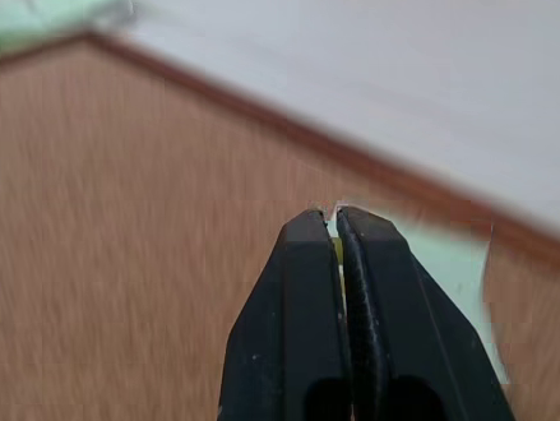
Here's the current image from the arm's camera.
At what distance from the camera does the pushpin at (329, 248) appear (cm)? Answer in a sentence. It's 7.7 cm away.
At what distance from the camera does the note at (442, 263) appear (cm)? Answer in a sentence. It's 15.9 cm away.
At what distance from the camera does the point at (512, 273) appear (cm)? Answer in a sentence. It's 15.6 cm away.
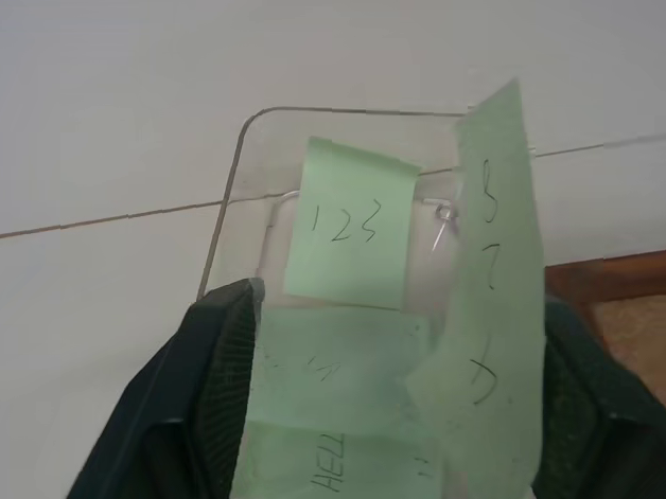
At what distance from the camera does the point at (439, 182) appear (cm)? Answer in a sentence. It's 22.8 cm away.
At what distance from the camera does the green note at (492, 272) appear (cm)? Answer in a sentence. It's 8.0 cm away.
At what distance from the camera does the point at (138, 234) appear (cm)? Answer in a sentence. It's 23.3 cm away.
